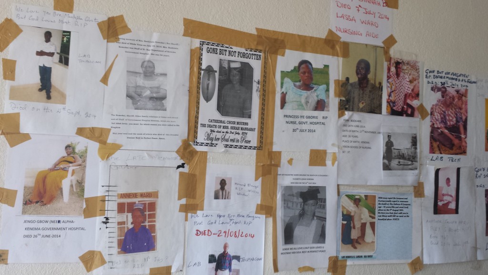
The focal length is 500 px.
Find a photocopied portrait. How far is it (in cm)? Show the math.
Pixel: (303, 215)
Edges: (303, 186), (304, 243)
Apparent size = sqrt((304 - 303)^2 + (243 - 186)^2) = 57 px
Physical size: about 15.9 cm
Depth = focal length * physical size / apparent size = 500 * 15.9 / 57 = 139.5 cm
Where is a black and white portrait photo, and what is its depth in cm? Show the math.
Pixel: (235, 89)
Edges: (234, 60), (236, 117)
Apparent size = sqrt((236 - 234)^2 + (117 - 60)^2) = 57 px
Physical size: about 15.2 cm
Depth = focal length * physical size / apparent size = 500 * 15.2 / 57 = 133.3 cm
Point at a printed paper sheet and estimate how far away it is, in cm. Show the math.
Pixel: (56, 70)
Edges: (56, 11), (57, 134)
Apparent size = sqrt((57 - 56)^2 + (134 - 11)^2) = 123 px
Physical size: about 30.4 cm
Depth = focal length * physical size / apparent size = 500 * 30.4 / 123 = 123.6 cm
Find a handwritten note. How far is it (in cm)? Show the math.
Pixel: (226, 237)
Edges: (187, 242), (263, 240)
Apparent size = sqrt((263 - 187)^2 + (242 - 240)^2) = 76 px
Physical size: about 20.2 cm
Depth = focal length * physical size / apparent size = 500 * 20.2 / 76 = 132.9 cm
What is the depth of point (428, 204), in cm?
152.3
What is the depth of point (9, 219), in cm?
120.5
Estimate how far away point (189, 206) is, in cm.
131.7
